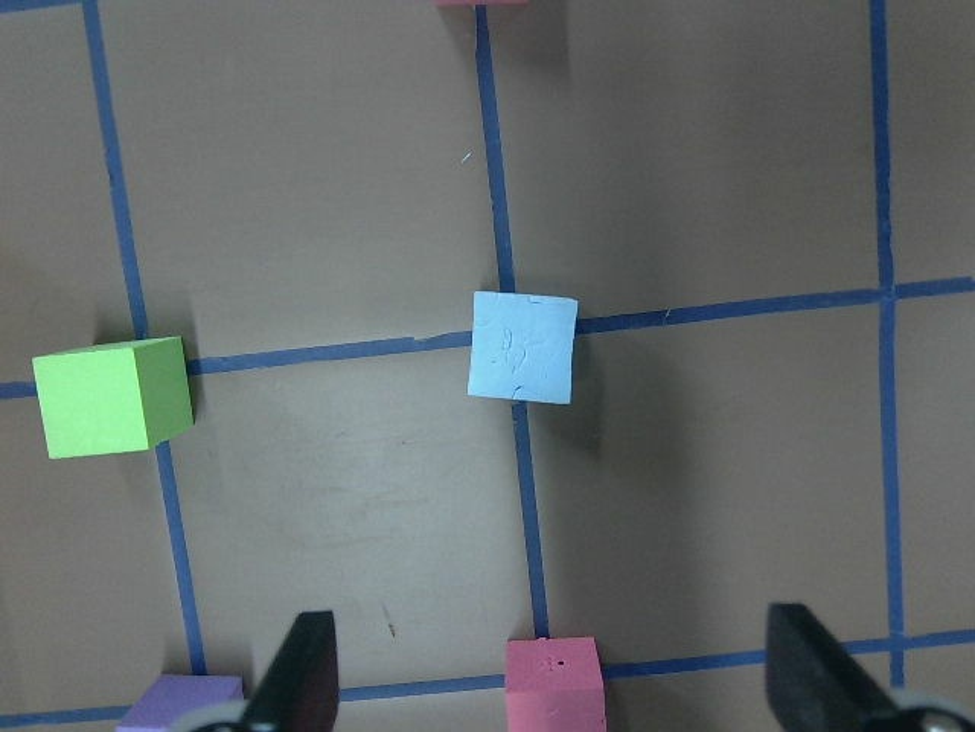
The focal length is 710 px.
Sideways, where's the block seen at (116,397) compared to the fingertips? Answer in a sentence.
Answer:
I need to move sideways to line up with the block seen at (116,397), and the move is 23.0 centimeters to the left.
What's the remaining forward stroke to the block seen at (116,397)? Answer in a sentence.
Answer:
The approach depth from the fingertips to the block seen at (116,397) is about 24.7 centimeters.
